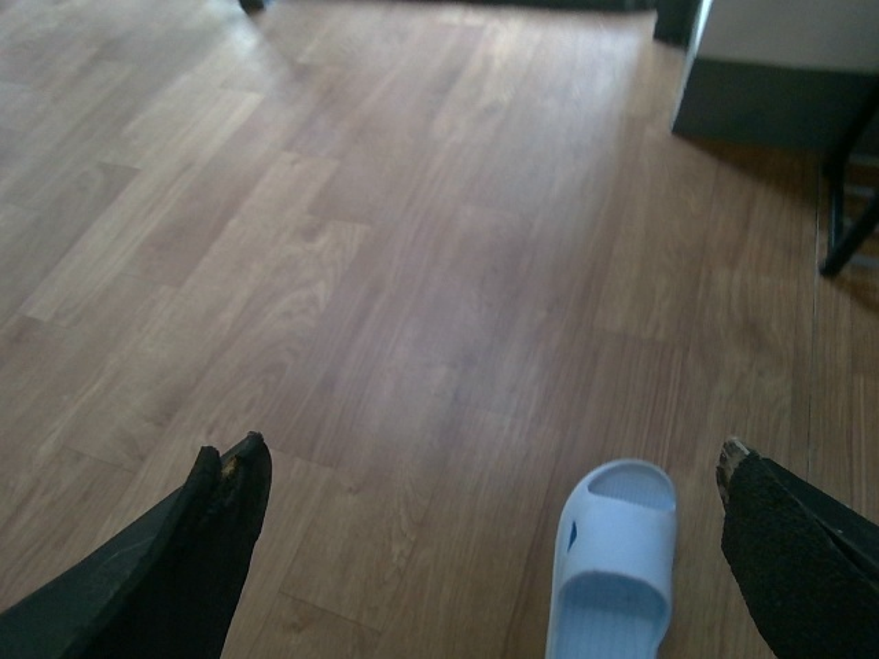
[request] How far should the hand move laterally to line up with the slide at (618, 556)?
[reply] 123mm right to line up with the slide at (618, 556).
[request] I need the approach-axis distance from the fingertips to the slide at (618, 556).
[reply] 187mm.
